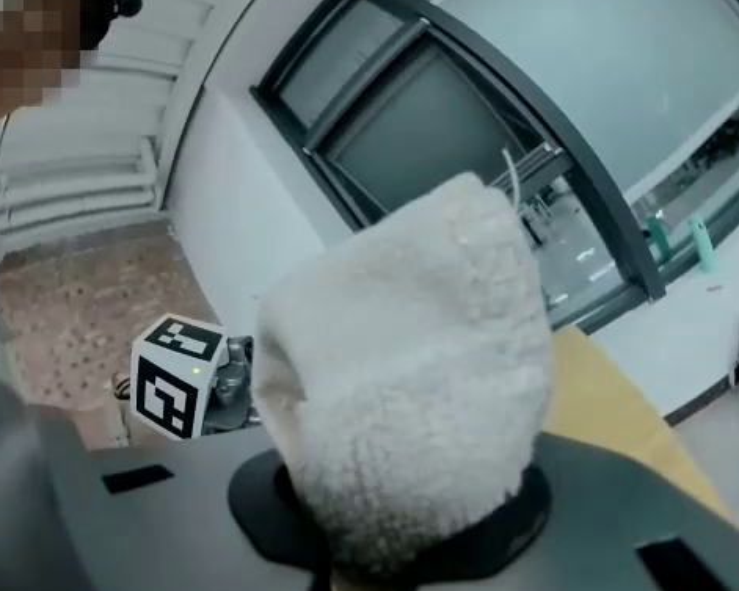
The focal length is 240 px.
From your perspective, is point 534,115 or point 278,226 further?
point 278,226

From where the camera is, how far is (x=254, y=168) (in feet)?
3.165

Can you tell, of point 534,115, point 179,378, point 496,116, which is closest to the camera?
point 179,378

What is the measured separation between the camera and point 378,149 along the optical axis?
1131 millimetres

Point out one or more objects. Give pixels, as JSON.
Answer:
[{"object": "cloth", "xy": [407, 370]}]

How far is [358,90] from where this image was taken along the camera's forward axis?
2.918 feet

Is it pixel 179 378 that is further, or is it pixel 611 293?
pixel 611 293

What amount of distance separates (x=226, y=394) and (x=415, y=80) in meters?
1.393

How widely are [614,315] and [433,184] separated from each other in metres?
1.020

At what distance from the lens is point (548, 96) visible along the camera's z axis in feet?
1.766

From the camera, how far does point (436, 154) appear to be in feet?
3.377

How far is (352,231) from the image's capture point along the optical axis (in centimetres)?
109.0

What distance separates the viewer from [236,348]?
200mm

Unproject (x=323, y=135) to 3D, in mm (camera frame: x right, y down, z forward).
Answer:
(-243, -800, 1055)

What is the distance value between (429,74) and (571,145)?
764 mm

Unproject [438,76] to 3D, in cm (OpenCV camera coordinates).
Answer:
(30.8, -106.0, 85.8)

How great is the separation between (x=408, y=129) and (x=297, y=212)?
27.71 inches

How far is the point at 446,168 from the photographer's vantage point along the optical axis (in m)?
1.041
